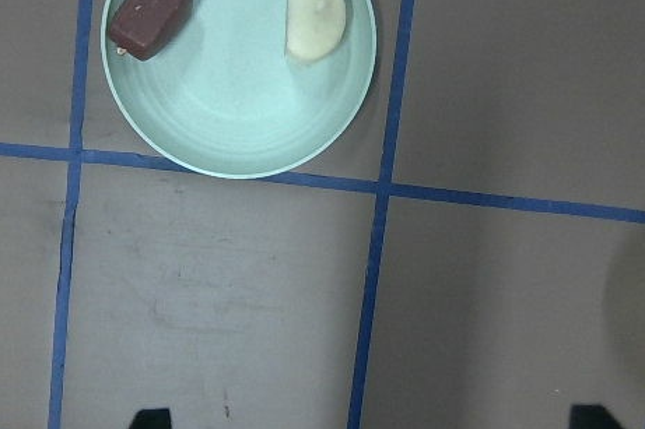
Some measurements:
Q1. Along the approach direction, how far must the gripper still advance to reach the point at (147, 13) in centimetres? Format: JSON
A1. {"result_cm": 30.7}

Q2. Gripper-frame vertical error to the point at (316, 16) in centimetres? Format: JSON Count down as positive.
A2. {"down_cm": -14.8}

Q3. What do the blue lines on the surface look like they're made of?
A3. They look like strips of adhesive tape.

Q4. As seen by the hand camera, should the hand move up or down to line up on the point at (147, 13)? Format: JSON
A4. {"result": "up"}

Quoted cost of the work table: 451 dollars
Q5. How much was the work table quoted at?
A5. 451 dollars

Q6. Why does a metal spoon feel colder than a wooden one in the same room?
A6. Metal conducts heat away from your hand faster than wood does.

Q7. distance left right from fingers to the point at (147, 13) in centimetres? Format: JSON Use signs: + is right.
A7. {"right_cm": -13.0}

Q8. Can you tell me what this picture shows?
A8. A pale green plate holding a dark brown item and a cream-colored item sits on a gray surface marked with crossing blue lines, seen from above.

